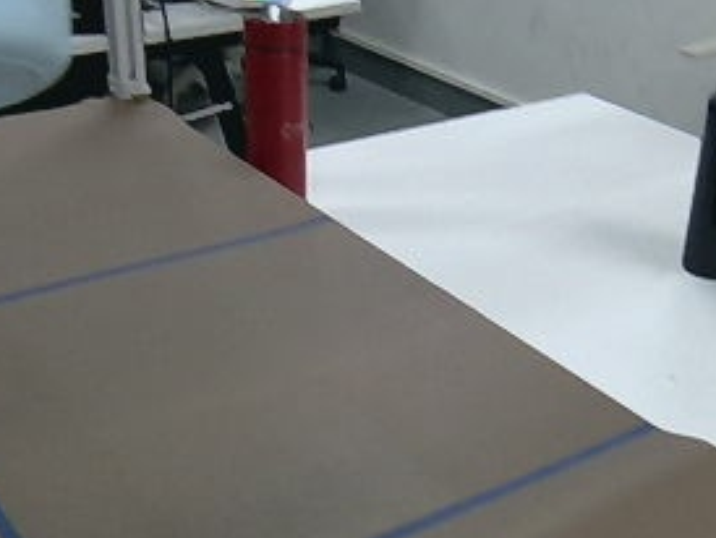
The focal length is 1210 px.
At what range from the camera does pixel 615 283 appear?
4.024ft

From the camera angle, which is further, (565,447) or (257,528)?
(565,447)

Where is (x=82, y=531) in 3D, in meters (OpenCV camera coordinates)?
(-0.159, 0.152, 0.692)

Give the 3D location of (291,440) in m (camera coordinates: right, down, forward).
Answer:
(-0.043, 0.111, 0.779)

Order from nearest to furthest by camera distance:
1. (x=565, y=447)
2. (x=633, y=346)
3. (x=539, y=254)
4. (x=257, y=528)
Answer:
(x=257, y=528) < (x=565, y=447) < (x=633, y=346) < (x=539, y=254)

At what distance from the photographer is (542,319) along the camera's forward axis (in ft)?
3.79

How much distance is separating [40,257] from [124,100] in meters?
0.40

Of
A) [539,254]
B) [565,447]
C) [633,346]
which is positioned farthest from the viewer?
[539,254]

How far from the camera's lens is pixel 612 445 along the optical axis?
2.555ft

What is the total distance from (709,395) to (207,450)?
48.4 cm

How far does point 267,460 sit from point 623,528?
22.3 centimetres

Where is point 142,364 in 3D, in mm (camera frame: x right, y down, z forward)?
(-154, 68, 863)

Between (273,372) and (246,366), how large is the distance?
19 millimetres

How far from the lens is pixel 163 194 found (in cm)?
114.6

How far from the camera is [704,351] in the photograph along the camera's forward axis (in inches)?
43.66

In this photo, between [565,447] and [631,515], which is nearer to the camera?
[631,515]

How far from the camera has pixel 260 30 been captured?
123.8cm

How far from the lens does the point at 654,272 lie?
125.3 centimetres

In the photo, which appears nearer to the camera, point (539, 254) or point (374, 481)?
point (374, 481)

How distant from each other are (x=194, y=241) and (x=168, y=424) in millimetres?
288

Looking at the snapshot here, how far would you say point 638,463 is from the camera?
760 mm

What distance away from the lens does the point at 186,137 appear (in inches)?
50.64

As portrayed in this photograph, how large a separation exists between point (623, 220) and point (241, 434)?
71.4 centimetres
